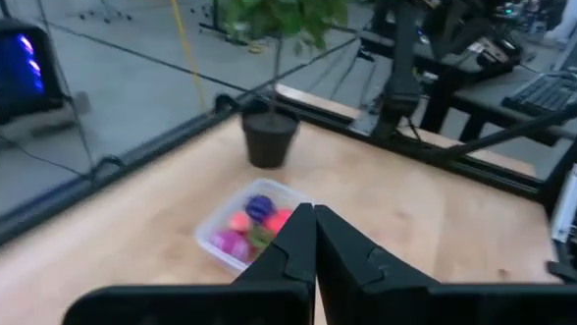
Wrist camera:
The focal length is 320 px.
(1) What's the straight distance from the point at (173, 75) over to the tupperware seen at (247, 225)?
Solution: About 324.7cm, straight-line.
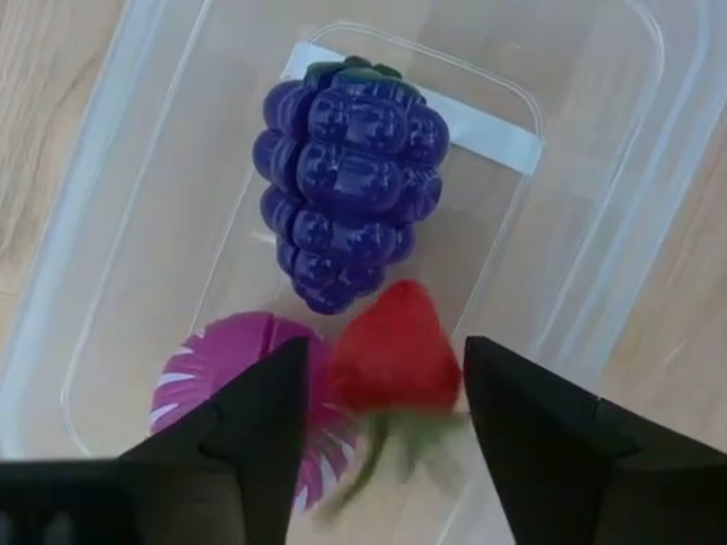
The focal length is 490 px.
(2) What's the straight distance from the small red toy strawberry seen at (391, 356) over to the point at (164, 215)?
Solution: About 9.4cm, straight-line.
